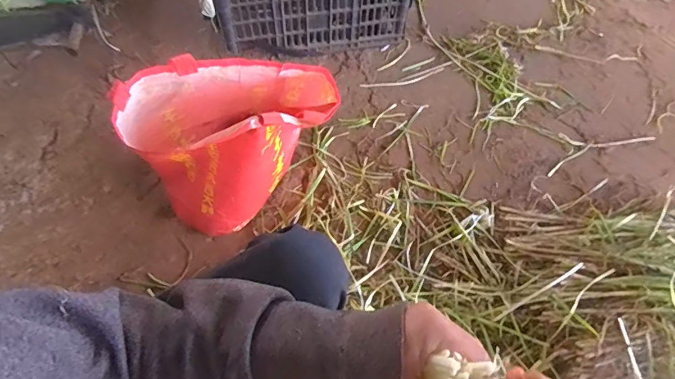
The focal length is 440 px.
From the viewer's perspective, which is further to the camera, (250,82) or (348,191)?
(348,191)

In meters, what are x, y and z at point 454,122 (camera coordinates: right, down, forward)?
(0.299, -0.169, 1.107)

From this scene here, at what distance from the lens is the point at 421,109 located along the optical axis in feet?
3.687

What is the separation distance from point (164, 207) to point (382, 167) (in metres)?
0.488

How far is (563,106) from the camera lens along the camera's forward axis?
1.155 metres

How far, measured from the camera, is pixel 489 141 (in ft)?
3.534

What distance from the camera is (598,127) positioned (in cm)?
112.4

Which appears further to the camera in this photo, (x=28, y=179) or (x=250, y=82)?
(x=28, y=179)

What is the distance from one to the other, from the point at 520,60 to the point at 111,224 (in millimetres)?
1121

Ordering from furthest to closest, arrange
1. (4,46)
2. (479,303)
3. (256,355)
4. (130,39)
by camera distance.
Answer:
(130,39) → (4,46) → (479,303) → (256,355)

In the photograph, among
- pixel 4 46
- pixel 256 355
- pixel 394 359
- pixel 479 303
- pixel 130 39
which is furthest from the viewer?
pixel 130 39

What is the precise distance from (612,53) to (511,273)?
0.817 m

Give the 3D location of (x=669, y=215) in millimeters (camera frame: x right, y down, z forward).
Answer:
(732, 58, 955)

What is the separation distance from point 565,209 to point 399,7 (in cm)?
64.9

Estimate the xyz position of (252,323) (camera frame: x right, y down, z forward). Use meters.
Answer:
(-0.064, 0.101, 0.332)

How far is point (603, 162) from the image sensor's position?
3.487ft

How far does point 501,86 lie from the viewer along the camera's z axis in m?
1.172

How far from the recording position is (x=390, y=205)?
3.181 feet

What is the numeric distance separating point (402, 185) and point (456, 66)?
43.0 cm

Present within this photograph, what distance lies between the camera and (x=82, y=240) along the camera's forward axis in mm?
892

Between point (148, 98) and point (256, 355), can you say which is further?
point (148, 98)

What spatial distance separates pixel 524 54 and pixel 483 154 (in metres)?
0.398

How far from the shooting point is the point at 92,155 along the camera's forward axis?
1008 millimetres
